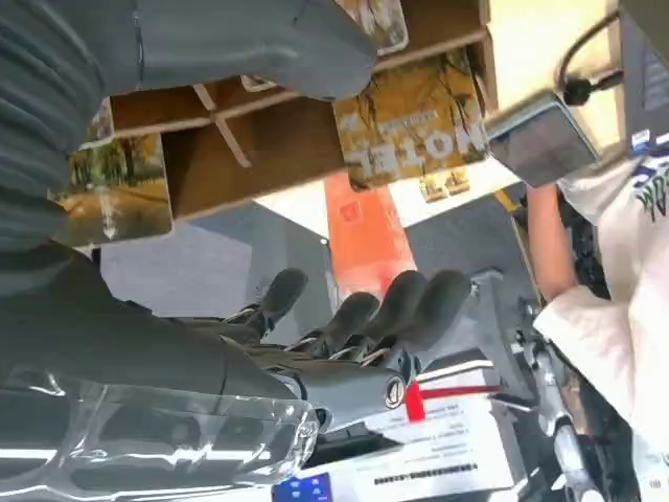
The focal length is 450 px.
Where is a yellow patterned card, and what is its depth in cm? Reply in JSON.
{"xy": [410, 124], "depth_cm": 17.8}
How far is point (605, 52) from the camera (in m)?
0.363
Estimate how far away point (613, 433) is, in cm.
161.3
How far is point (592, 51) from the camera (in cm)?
35.7
